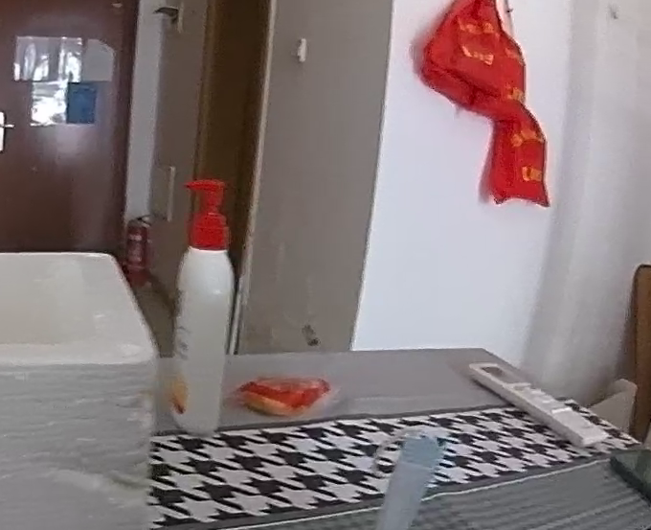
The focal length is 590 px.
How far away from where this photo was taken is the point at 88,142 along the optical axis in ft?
11.854

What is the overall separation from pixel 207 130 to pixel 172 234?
2.469 ft

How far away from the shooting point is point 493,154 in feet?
5.634

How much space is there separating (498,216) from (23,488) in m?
1.773

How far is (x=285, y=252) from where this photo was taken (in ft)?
6.740

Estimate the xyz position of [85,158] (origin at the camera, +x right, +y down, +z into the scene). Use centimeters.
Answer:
(-152.7, -74.8, 362.6)

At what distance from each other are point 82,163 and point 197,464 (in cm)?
362.9

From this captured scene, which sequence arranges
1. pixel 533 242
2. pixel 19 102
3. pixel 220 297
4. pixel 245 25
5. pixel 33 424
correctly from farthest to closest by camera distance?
pixel 19 102, pixel 245 25, pixel 533 242, pixel 220 297, pixel 33 424

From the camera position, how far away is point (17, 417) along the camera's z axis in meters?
0.159

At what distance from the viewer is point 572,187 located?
1.942 metres

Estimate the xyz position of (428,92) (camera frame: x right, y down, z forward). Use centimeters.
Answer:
(30.0, -48.3, 158.9)

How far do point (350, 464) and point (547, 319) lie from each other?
175.7 cm

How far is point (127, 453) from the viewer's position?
179mm

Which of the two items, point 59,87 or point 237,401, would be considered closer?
point 237,401

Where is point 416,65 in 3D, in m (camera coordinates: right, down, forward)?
(0.268, -0.550, 1.555)

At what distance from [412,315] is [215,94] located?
1678 millimetres

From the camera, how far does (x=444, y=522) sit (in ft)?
1.277

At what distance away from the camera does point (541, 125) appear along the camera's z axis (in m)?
1.811

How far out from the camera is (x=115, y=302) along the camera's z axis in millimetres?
233

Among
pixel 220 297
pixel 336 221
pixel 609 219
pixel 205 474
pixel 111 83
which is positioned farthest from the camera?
pixel 111 83

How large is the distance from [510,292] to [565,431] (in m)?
1.393

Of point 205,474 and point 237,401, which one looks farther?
point 237,401
